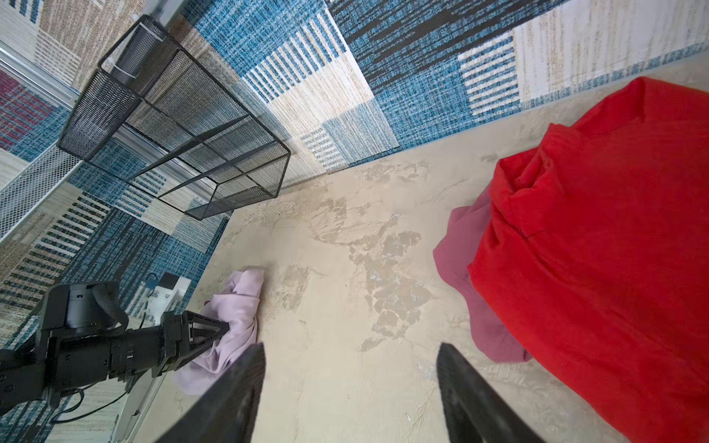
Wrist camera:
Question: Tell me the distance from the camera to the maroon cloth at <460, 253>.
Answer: It's roughly 278mm from the lens.

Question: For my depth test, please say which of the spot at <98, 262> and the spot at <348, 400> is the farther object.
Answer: It would be the spot at <98, 262>.

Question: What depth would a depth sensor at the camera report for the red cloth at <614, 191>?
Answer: 206mm or so.

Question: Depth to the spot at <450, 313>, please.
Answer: Around 296mm.

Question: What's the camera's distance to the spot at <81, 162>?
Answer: 539mm from the camera.

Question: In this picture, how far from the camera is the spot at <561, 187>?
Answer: About 211mm.

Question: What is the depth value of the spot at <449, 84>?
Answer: Maybe 403mm.

